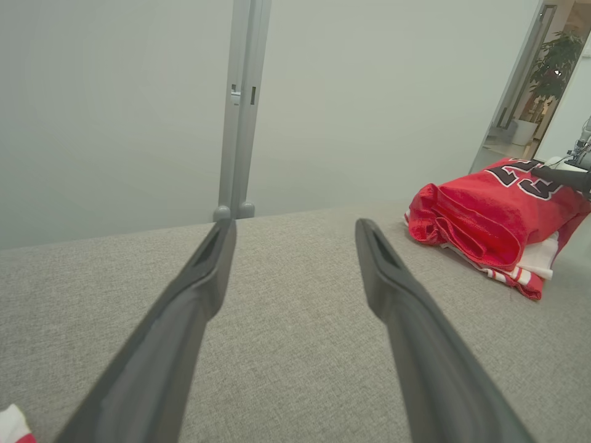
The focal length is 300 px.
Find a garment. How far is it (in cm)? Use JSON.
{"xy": [503, 216], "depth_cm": 37.5}
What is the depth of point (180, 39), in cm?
51.3
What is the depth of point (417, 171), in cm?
103.6
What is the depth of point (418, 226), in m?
0.414
